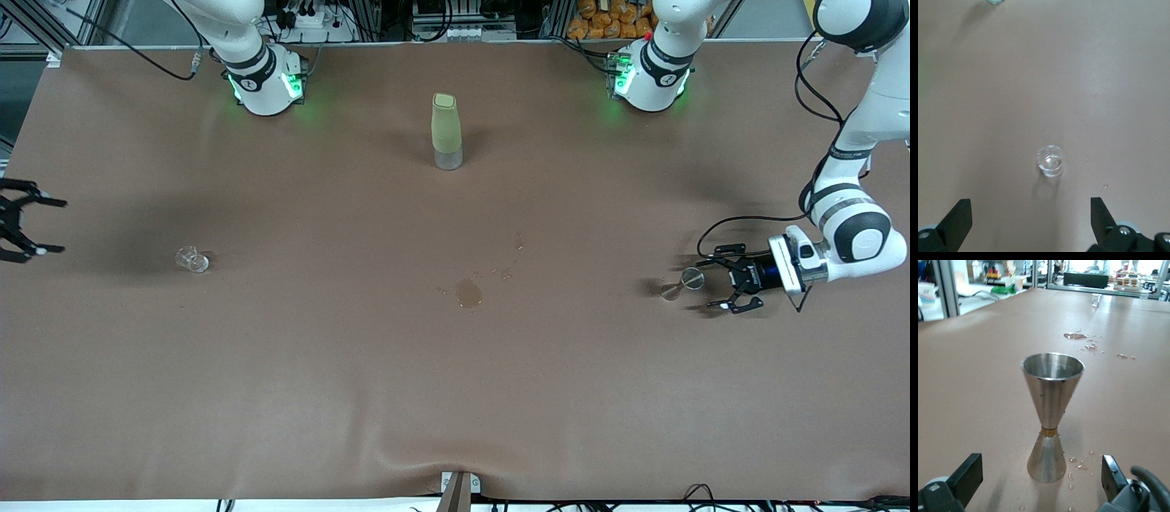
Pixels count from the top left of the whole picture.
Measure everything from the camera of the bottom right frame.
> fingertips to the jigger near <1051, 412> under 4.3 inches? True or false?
true
